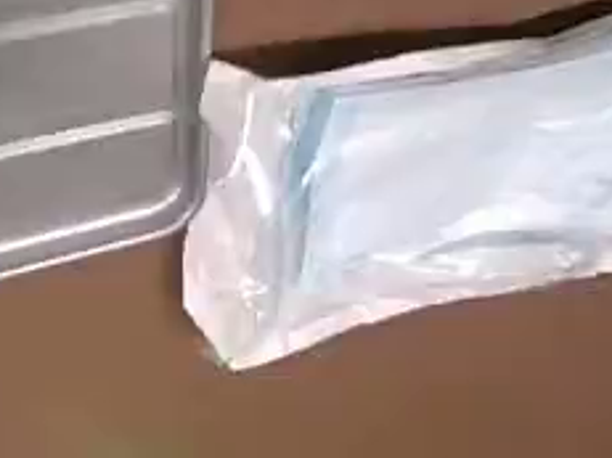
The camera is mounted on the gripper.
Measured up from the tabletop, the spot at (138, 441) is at 0.0 cm.
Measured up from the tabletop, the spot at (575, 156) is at 2.7 cm.
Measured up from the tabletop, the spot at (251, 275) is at 2.6 cm.
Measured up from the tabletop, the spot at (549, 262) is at 3.5 cm.
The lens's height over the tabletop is 26.7 cm.
